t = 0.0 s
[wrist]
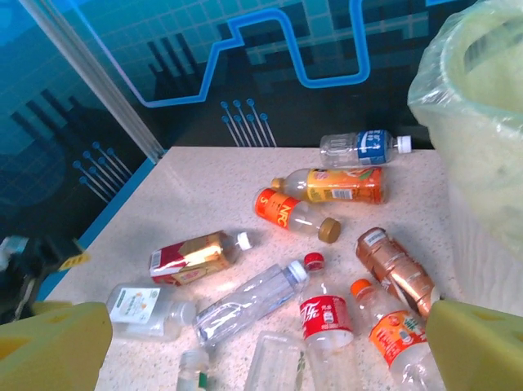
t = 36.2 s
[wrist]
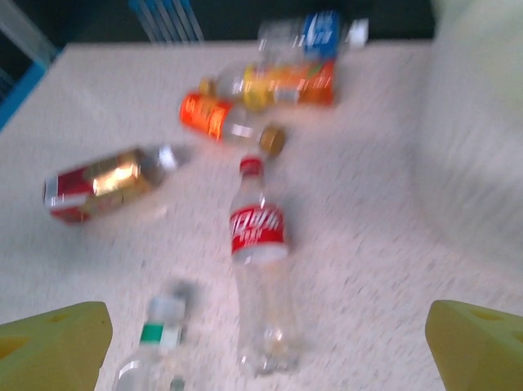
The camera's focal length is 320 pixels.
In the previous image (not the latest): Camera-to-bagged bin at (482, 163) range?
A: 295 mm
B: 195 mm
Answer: B
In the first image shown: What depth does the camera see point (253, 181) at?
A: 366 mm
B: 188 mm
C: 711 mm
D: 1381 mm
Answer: C
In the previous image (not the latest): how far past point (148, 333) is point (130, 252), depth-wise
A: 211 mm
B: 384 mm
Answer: A
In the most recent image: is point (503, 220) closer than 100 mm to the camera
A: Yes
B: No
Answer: B
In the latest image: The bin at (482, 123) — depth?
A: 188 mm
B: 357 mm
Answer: A
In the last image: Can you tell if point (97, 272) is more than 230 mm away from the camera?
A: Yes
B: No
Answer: A
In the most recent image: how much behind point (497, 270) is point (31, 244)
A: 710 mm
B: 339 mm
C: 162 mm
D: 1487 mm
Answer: C
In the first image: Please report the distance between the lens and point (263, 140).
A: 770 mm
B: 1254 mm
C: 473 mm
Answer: A
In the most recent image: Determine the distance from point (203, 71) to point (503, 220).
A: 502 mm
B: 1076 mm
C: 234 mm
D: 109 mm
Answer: A
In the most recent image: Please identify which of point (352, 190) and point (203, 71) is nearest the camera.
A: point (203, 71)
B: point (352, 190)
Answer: B
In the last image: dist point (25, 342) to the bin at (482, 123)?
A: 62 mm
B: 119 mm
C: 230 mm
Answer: C
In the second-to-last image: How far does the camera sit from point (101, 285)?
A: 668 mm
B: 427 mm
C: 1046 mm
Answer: A
